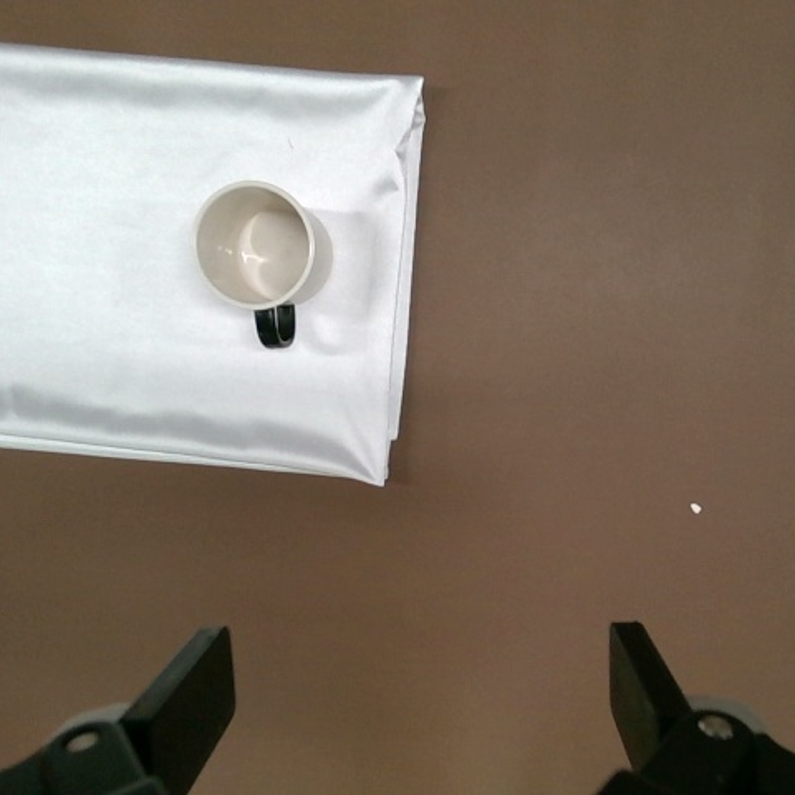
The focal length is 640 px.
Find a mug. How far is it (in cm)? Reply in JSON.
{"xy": [254, 231], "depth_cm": 56.0}
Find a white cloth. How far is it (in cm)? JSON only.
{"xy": [85, 338], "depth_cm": 57.1}
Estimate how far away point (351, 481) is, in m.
0.59
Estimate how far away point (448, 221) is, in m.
0.56
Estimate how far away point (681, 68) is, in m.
0.54
